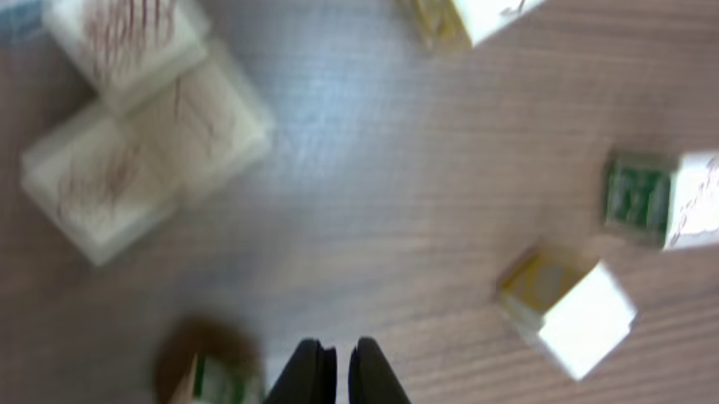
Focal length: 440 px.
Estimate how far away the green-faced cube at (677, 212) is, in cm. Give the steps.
Actual span ≈ 3.4 cm
Opposite edges: (676, 155), (679, 248)
Apparent span = √((679 − 676)² + (248 − 155)²) = 93 px
Distance = focal length × actual span ÷ apparent span = 440 × 3.4 ÷ 93 = 16.1 cm
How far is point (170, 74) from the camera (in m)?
0.114
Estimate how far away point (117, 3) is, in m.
0.104
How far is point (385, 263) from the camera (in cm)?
16.8
